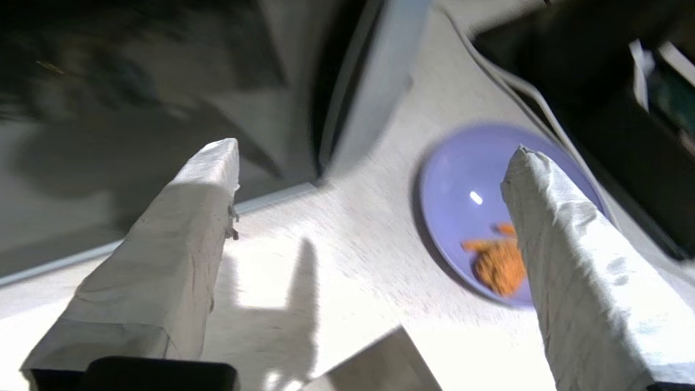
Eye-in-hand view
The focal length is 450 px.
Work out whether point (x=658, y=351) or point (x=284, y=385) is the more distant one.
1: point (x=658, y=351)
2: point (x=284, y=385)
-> 2: point (x=284, y=385)
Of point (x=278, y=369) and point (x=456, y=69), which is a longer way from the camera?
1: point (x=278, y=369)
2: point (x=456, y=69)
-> 2: point (x=456, y=69)
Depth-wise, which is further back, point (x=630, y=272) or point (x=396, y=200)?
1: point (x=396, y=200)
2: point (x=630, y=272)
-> 1: point (x=396, y=200)
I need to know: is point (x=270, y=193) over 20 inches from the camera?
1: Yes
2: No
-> 2: No
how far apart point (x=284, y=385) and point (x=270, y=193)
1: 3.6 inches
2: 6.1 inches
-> 2: 6.1 inches
